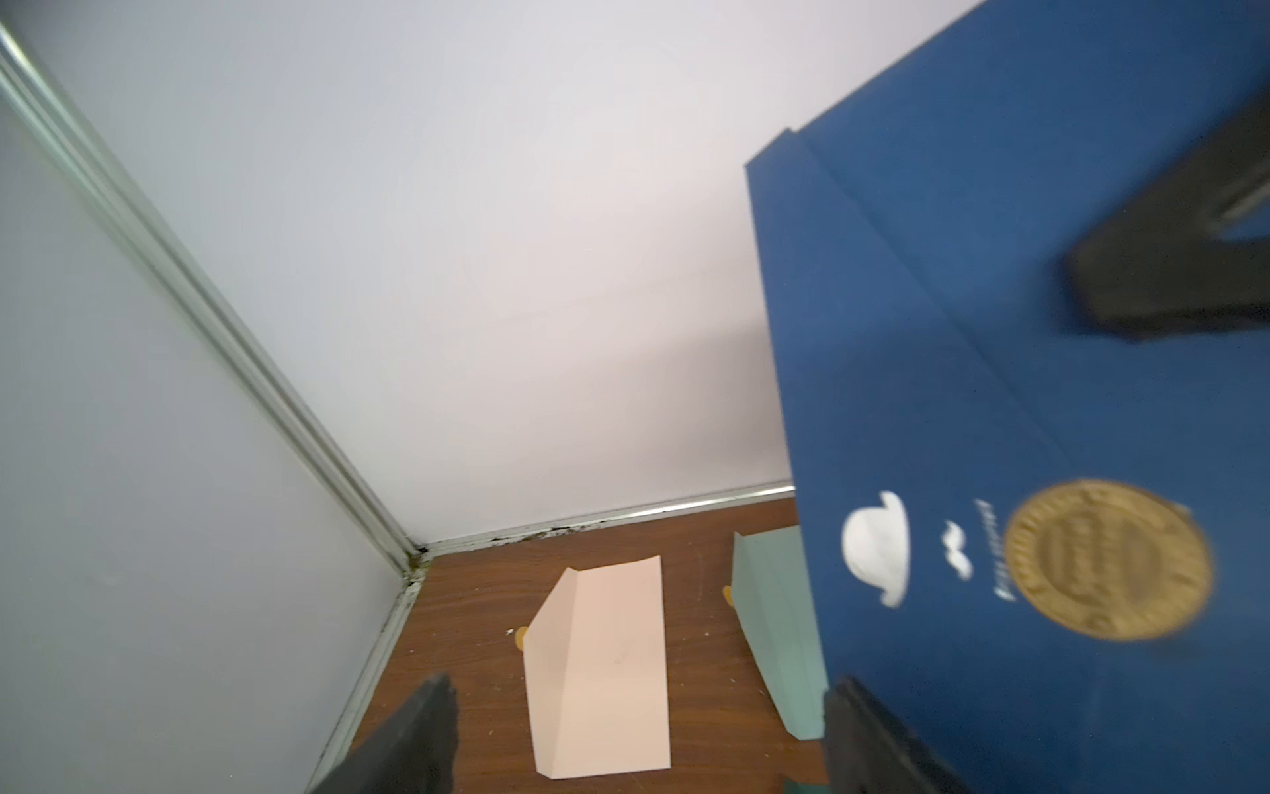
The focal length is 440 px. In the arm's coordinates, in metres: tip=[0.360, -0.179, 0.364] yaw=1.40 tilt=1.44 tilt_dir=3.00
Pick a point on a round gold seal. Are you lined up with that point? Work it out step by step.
Round gold seal: at (1106, 560)
Going straight down, the gripper lands: below the picture
Error right in the picture ~ 0.084 m
Error up in the picture ~ -0.001 m
Picture right, in the arm's axes = (cos(yaw), sin(yaw)) = (cos(1.40), sin(1.40)) = (0.170, 0.985)
Picture up, in the arm's axes = (-sin(yaw), cos(yaw)) = (-0.985, 0.170)
Move = error right * picture right + error up * picture up = 0.084 * (0.170, 0.985) + (-0.001) * (-0.985, 0.170) = (0.015, 0.083) m
New position = tip + move = (0.360, -0.179) + (0.015, 0.083) = (0.375, -0.096) m
Length of the move = sqrt(0.015**2 + 0.083**2) = 0.084 m
Lined up (within 0.02 m)? 0.084 >= 0.02, so no
